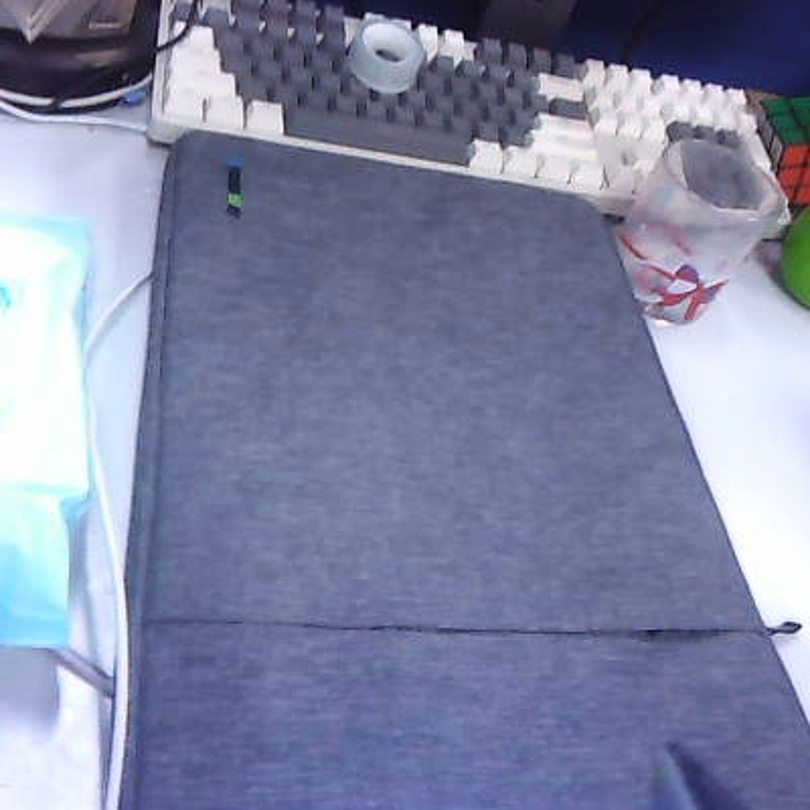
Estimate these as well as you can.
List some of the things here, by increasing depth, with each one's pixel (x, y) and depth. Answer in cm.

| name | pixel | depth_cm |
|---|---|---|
| clear plastic cup | [703, 205] | 52.8 |
| tape roll | [385, 55] | 60.4 |

